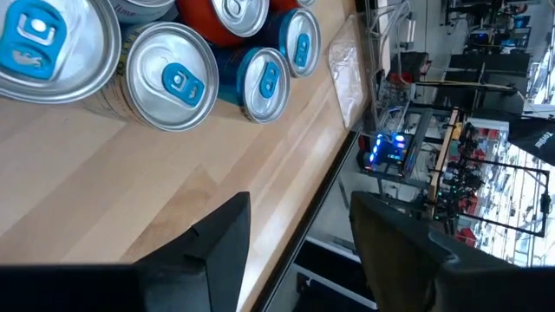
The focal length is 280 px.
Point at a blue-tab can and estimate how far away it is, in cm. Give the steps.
Pixel: (255, 76)
Opposite edges: (251, 49), (253, 121)
Size in the image = √((253 - 251)² + (121 - 49)²) = 72 px
True size ≈ 4.8 cm
Depth = focal length × true size / size in the image = 280 × 4.8 / 72 = 18.7 cm
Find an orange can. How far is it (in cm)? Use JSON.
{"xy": [226, 21], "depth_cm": 17.1}
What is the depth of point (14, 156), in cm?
19.8
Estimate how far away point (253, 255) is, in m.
0.464
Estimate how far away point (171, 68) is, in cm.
13.7
